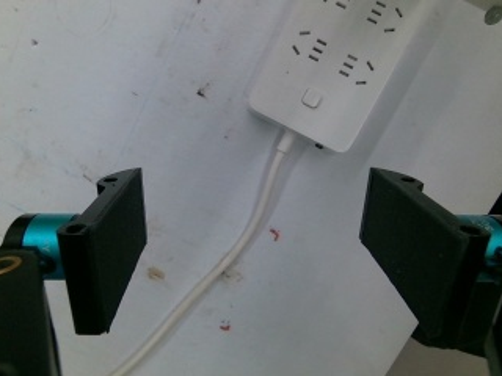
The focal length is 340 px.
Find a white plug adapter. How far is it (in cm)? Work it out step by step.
Location: (342, 39)
Edge pixels: (285, 19), (387, 81)
Size in the image = √((387 - 285)² + (81 - 19)²) = 119 px
Actual size ≈ 8.7 cm
Depth = focal length × actual size / size in the image = 340 × 8.7 / 119 = 24.9 cm
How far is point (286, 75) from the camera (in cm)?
25.3
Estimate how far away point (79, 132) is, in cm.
30.0
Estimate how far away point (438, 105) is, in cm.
27.2
